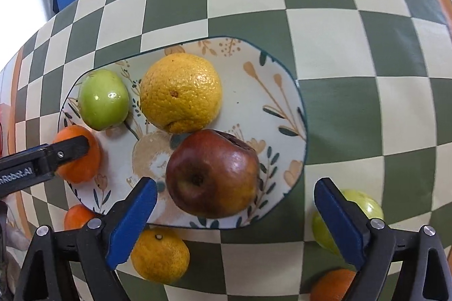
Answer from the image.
Quick one: in the image, is the green apple seen at <103, 97> right of the patterned plate seen at <261, 109> or left of it?
=> left
Is the yellow citrus seen at <180, 88> too wide to fit in a gripper that opens to 7 centimetres?
=> no
Express, in the camera's frame, the shift needed to bring the red apple seen at <212, 170> to the location of the green apple seen at <103, 97>: left/right, up/down, forward/back.
=> left: 9.7 centimetres, up: 4.8 centimetres, forward: 3.3 centimetres
I'm trying to figure out the layout here. Is the patterned plate seen at <261, 109> on the left or the right of the yellow citrus seen at <180, 88> in the photo?
=> right
Up or down in the image: which way must the yellow citrus seen at <180, 88> move to reach the red apple seen at <212, 170>?
=> down
